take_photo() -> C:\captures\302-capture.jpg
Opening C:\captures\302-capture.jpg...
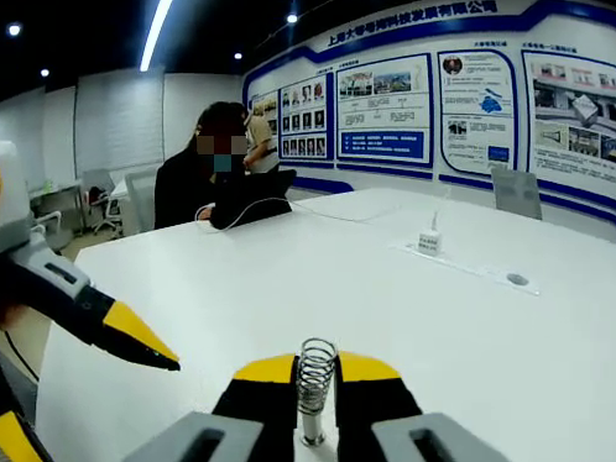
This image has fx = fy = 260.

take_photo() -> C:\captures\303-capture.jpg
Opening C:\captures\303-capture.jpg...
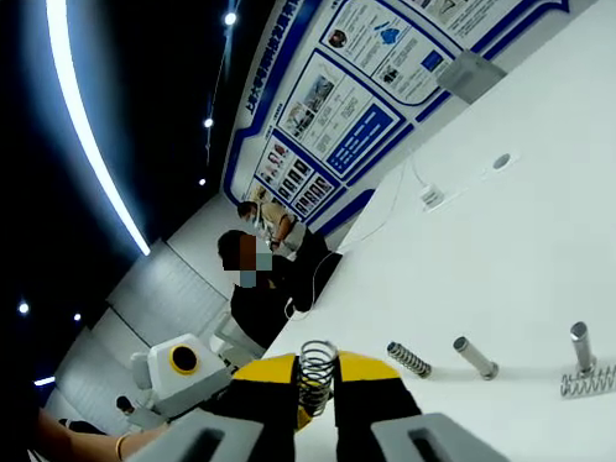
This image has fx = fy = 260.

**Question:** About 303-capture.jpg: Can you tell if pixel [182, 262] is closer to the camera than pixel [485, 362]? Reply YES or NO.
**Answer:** NO.

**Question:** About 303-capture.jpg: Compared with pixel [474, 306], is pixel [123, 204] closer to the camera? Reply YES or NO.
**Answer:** NO.

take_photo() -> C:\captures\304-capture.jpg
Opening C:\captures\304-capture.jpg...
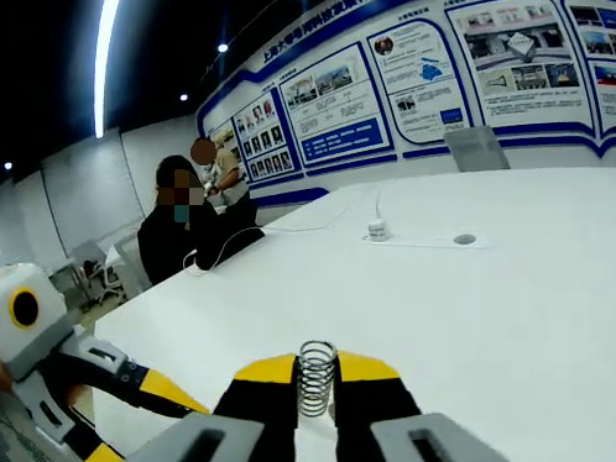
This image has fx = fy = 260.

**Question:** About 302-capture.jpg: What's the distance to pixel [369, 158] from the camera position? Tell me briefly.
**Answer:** The depth is 8 feet.

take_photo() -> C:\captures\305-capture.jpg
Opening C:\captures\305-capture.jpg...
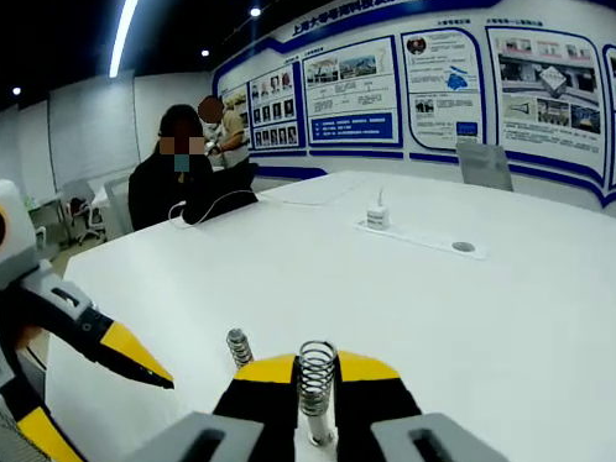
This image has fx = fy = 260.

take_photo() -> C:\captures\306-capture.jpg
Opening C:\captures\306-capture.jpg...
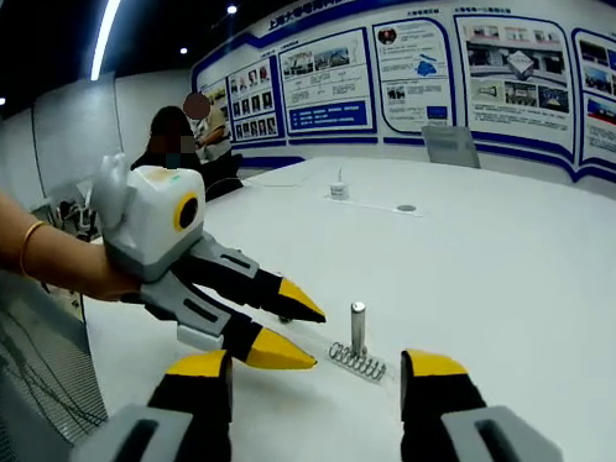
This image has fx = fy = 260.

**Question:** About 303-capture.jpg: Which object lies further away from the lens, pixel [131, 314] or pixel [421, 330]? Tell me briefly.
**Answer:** That's pixel [131, 314].

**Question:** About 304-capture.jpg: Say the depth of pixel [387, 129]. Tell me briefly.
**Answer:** Somewhere near 7 feet.

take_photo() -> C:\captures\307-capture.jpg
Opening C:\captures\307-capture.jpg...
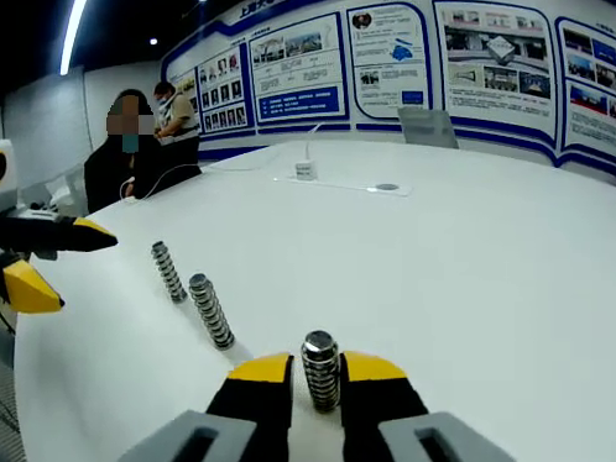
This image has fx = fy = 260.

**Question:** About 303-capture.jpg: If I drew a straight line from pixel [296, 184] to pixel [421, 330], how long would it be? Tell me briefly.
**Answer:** ~11 feet

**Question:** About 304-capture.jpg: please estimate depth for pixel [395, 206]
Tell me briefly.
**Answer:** 2 feet, roughly.

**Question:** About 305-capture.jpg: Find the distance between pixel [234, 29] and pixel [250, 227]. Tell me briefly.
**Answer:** Approximately 14 feet.

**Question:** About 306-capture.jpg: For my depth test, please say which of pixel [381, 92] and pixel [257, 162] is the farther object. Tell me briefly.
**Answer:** Pixel [257, 162] is more distant.

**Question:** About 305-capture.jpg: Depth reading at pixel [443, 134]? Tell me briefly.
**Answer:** Depth: 6 feet.

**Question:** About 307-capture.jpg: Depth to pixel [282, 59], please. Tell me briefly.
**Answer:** Depth: 7 feet.

